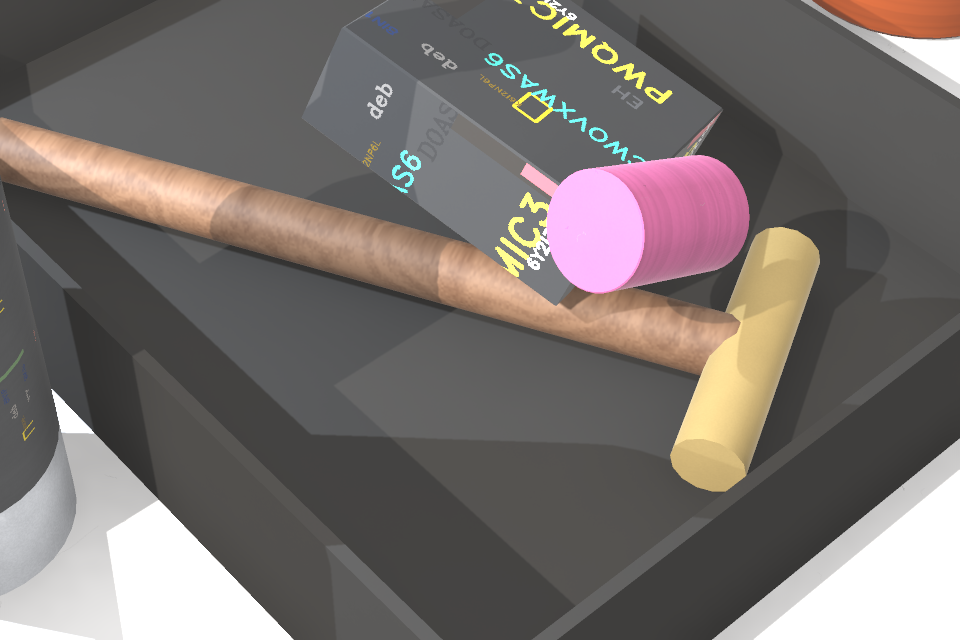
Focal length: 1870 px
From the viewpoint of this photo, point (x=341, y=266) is 28 inches away.
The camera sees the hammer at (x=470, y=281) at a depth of 27 inches.
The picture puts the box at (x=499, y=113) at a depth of 26 inches.
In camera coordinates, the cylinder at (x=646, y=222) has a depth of 23 inches.
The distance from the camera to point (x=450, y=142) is 26 inches.
